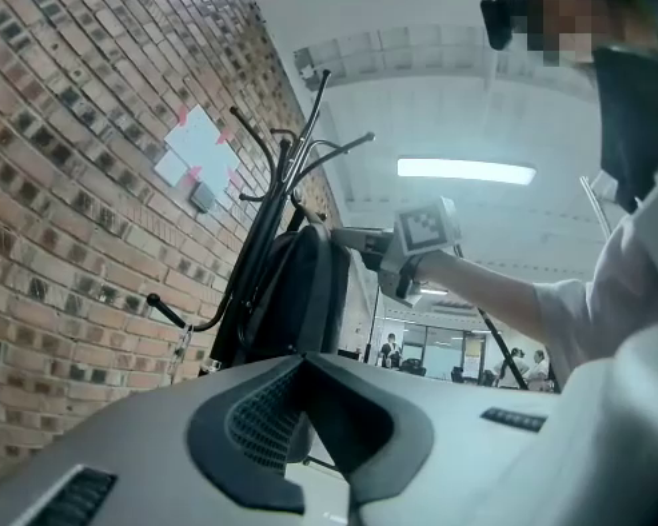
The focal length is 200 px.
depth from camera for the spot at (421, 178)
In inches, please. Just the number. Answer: 71.4
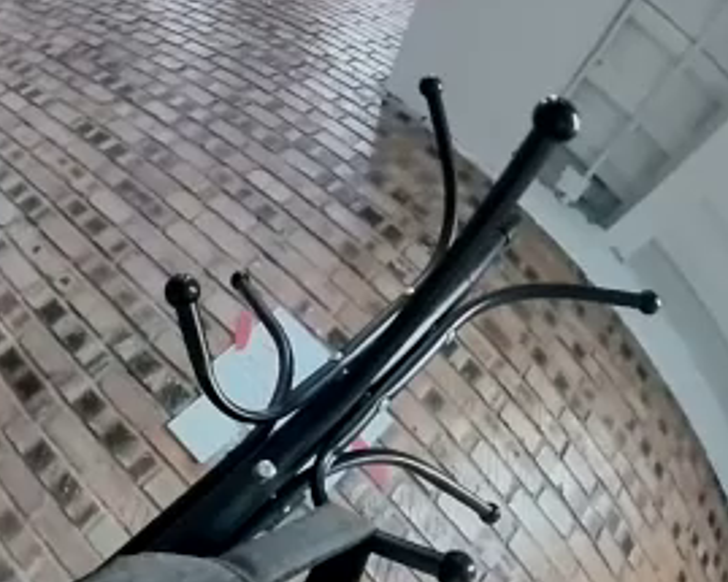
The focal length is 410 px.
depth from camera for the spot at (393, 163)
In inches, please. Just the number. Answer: 43.1
